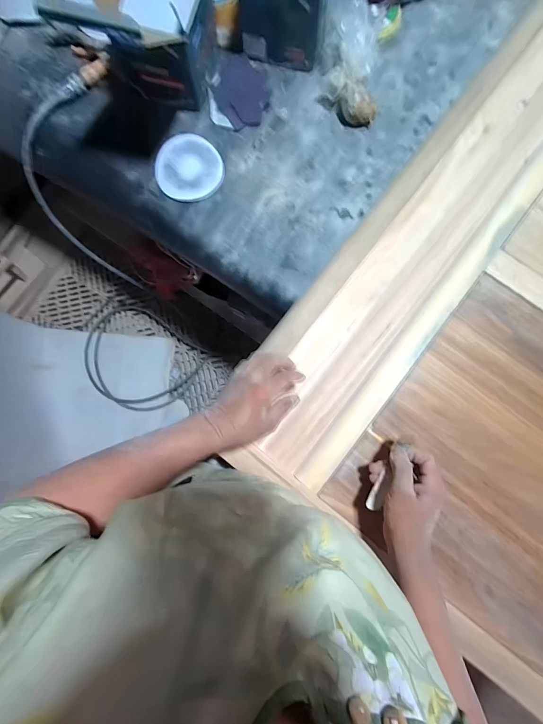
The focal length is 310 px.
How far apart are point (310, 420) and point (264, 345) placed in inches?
5.20

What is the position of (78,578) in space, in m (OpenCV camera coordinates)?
(-0.095, 0.106, 0.152)

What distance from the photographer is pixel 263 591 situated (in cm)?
17.2

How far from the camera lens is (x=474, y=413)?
44.0 cm

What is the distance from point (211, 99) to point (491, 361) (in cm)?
63.4

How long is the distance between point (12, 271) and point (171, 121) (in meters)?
1.013

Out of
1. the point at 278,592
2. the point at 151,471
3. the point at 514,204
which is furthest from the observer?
the point at 514,204

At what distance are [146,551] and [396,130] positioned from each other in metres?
0.693

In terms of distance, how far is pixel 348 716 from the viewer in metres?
0.155

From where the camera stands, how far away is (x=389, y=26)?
556 mm

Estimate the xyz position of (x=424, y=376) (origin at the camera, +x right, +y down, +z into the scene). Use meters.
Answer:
(0.219, 0.021, 0.447)

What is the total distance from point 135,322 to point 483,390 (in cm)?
115.6

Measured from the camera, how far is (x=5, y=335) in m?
1.015

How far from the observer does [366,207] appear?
52.5 centimetres

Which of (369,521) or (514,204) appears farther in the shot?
(514,204)

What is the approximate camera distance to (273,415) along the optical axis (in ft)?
1.224

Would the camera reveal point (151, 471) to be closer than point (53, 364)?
Yes

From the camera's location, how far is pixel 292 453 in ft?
1.512

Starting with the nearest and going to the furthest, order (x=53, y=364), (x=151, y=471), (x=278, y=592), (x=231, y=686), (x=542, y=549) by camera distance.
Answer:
(x=231, y=686) < (x=278, y=592) < (x=151, y=471) < (x=542, y=549) < (x=53, y=364)

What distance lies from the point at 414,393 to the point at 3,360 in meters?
1.224

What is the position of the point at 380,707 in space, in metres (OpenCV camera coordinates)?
(0.057, 0.180, 0.163)

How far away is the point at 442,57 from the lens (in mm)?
554

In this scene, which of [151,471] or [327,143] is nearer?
[151,471]
